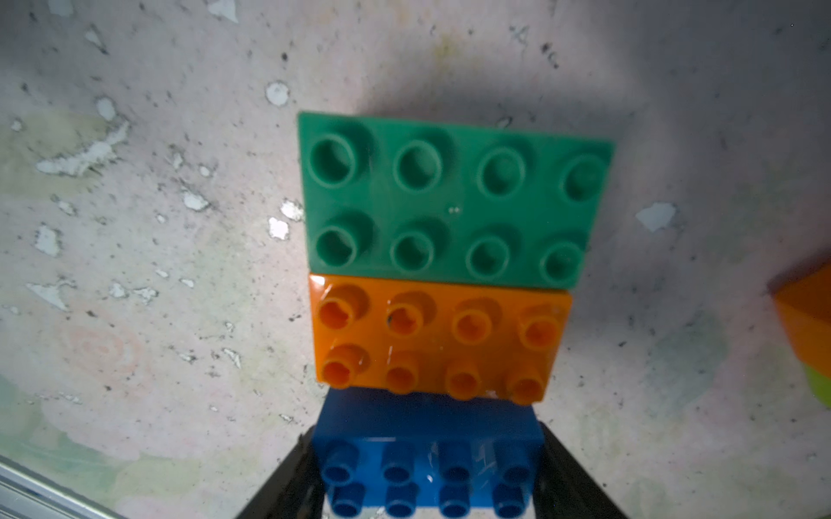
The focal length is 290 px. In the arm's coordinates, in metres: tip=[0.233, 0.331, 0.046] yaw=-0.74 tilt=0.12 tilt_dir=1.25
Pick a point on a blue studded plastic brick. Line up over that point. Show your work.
Blue studded plastic brick: at (426, 421)
Spot straight below the gripper: (420, 433)
Error right in the image ≈ 0.001 m
Error up in the image ≈ 0.013 m
Image right, in the arm's axes = (cos(yaw), sin(yaw)) = (cos(-0.74), sin(-0.74)) = (0.738, -0.674)
Image up, in the arm's axes = (-sin(yaw), cos(yaw)) = (0.674, 0.738)
Move = error right × image right + error up × image up = 0.001 × (0.738, -0.674) + 0.013 × (0.674, 0.738) = (0.010, 0.009) m
Target = tip + move = (0.233, 0.331) + (0.010, 0.009) = (0.243, 0.340) m
Distance to move = √(0.010² + 0.009²) = 0.013 m
Lined up to begin with (within 0.02 m)? 0.013 < 0.02, so yes
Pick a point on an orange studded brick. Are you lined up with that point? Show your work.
Orange studded brick: at (441, 341)
Spot straight below the gripper: (420, 433)
Error right in the image ≈ 0.005 m
Error up in the image ≈ 0.038 m
Image right, in the arm's axes = (cos(yaw), sin(yaw)) = (cos(-0.74), sin(-0.74)) = (0.738, -0.674)
Image up, in the arm's axes = (-sin(yaw), cos(yaw)) = (0.674, 0.738)
Move = error right × image right + error up × image up = 0.005 × (0.738, -0.674) + 0.038 × (0.674, 0.738) = (0.029, 0.025) m
Target = tip + move = (0.233, 0.331) + (0.029, 0.025) = (0.262, 0.356) m
Distance to move = √(0.029² + 0.025²) = 0.038 m
Lined up (within 0.02 m)? 0.038 ≥ 0.02, so no
